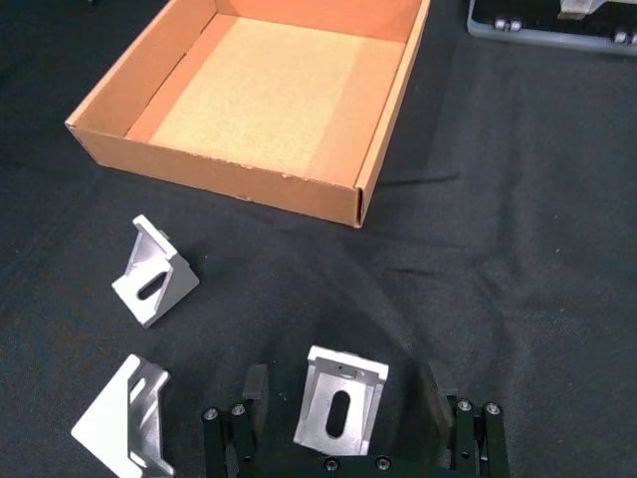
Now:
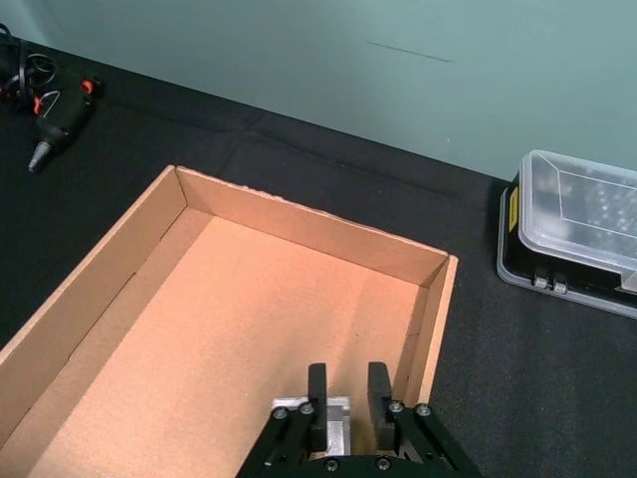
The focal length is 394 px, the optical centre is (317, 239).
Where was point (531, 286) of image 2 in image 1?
[493, 31]
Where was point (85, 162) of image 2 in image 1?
out of view
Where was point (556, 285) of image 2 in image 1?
[513, 23]
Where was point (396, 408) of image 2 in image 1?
on the gripper
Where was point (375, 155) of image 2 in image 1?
out of view
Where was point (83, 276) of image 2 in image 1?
[153, 34]
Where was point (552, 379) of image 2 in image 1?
[508, 86]
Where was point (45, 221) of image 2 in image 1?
[110, 33]
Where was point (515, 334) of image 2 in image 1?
[480, 64]
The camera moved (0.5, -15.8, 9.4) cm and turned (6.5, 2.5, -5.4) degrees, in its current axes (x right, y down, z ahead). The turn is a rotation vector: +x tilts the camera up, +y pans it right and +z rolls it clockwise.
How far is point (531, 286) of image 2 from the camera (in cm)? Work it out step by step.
Match in image 1: (493, 31)
Lens distortion: small
Without the rotation = (493, 31) rotated by (-6.5, -2.5, 5.4) degrees = (480, 103)
Shift in y = 103 - 286 = -183 px
Pixels from centre = 103 - 239 = -136 px
Depth = (focal length × move down - pixels from centre × move ahead) / shift = (394 × (-15.8) - (-136) × 9.4) / (-183) = (-6225.2 - (-1278.4)) / (-183) = -4946.8 / (-183) = 27.0 cm
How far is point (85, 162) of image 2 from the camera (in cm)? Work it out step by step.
Match in image 1: out of view, so can't triangulate
Estimated depth ≈ 32.4 cm
